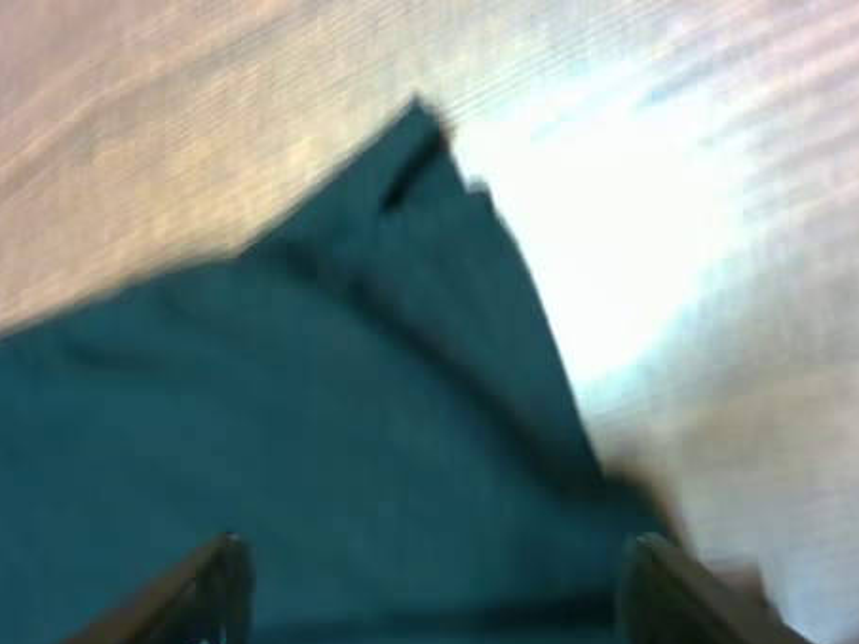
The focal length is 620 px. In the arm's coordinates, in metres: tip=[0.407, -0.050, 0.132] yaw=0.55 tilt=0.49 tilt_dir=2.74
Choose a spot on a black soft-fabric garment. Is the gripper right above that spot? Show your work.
Black soft-fabric garment: pixel (301, 397)
Going straight down, the gripper lands at: (545, 421)
Error right in the picture ~ -0.102 m
Error up in the picture ~ 0.004 m
Picture right, in the arm's axes = (cos(yaw), sin(yaw)) = (cos(0.55), sin(0.55)) = (0.853, 0.523)
Picture up, in the arm's axes = (-sin(yaw), cos(yaw)) = (-0.523, 0.853)
Move = error right * picture right + error up * picture up = -0.102 * (0.853, 0.523) + 0.004 * (-0.523, 0.853) = (-0.089, -0.050) m
Target = tip + move = (0.407, -0.050) + (-0.089, -0.050) = (0.318, -0.100) m
Length of the move = sqrt((-0.089)**2 + (-0.050)**2) = 0.102 m
Lined up (within 0.02 m)? 0.102 >= 0.02, so no
